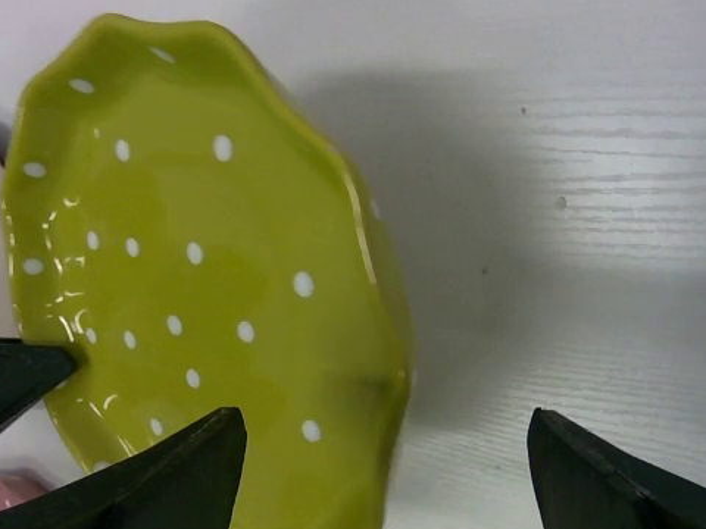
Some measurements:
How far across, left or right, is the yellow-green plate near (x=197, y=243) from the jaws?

62 millimeters to the left

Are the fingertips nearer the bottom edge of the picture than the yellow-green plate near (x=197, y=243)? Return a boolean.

True

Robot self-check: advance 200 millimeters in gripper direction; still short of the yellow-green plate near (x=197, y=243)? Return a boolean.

False

